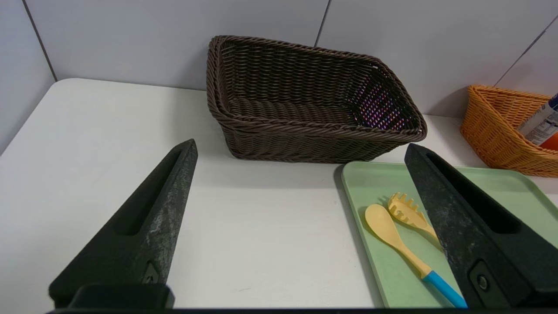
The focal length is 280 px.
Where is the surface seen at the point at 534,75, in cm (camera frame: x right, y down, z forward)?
(51.9, -16.9, 56.6)

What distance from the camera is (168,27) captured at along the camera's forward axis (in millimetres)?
412

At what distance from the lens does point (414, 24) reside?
0.454m

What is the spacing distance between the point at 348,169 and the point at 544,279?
14.13 inches

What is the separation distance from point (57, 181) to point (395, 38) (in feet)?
1.727

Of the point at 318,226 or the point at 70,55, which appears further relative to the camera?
the point at 70,55

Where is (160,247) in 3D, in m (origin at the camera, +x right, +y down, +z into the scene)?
(-0.035, 0.026, 0.082)

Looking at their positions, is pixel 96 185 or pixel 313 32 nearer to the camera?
pixel 96 185

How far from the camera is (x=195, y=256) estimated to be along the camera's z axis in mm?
296

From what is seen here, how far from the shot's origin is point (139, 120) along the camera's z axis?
0.414 m

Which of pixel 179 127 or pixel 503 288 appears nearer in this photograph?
pixel 503 288

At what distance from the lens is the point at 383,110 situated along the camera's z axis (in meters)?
0.456

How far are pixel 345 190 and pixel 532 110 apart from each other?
537mm

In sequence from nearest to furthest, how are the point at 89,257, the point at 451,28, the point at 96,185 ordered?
1. the point at 89,257
2. the point at 96,185
3. the point at 451,28

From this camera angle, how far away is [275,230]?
0.337 meters

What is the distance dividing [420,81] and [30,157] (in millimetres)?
626

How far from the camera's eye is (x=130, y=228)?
0.250 feet

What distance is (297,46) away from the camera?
0.452m

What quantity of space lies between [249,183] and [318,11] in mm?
277

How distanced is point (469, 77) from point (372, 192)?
1.140ft

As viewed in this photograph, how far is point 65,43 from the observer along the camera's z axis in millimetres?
408

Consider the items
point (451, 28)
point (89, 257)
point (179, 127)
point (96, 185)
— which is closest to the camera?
point (89, 257)

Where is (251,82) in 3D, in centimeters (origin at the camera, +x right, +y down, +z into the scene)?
(-4.5, -12.8, 47.0)
